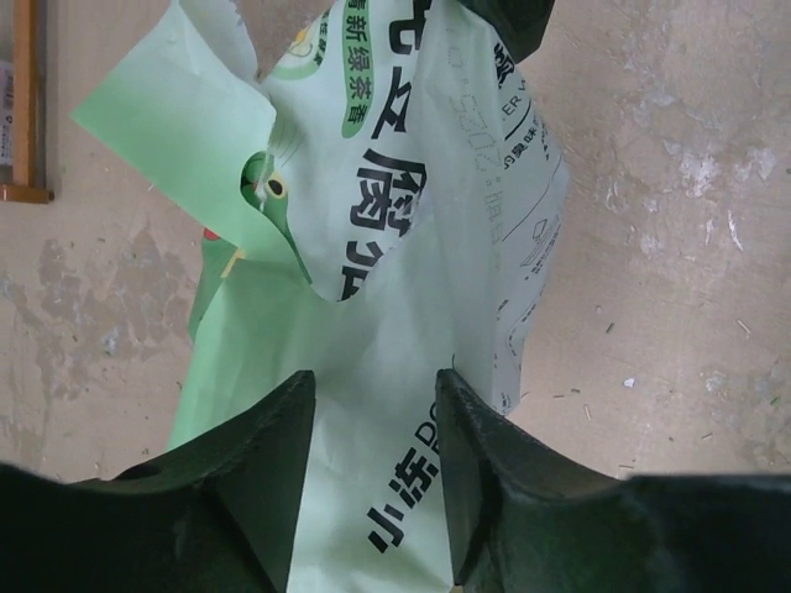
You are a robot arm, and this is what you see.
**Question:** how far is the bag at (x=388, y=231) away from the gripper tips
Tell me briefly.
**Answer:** Measured from the fingertips, the bag at (x=388, y=231) is 5.2 centimetres away.

